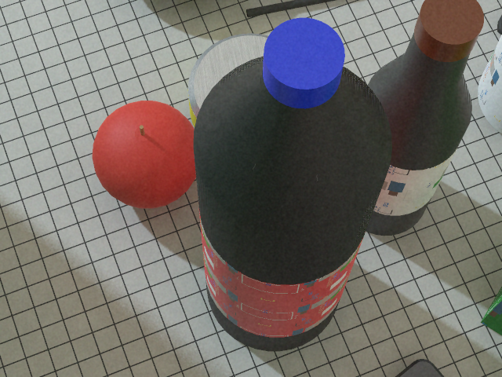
The camera is separated from the bottle at (287,184) by 40.9 centimeters.
The camera is separated from the point at (196,287) by 65.8 centimeters.
The camera is separated from the point at (253,122) by 39.9 centimeters.
The camera is separated from the point at (309,204) by 41.6 centimeters.
The camera is separated from the point at (292,346) by 63.7 centimeters.
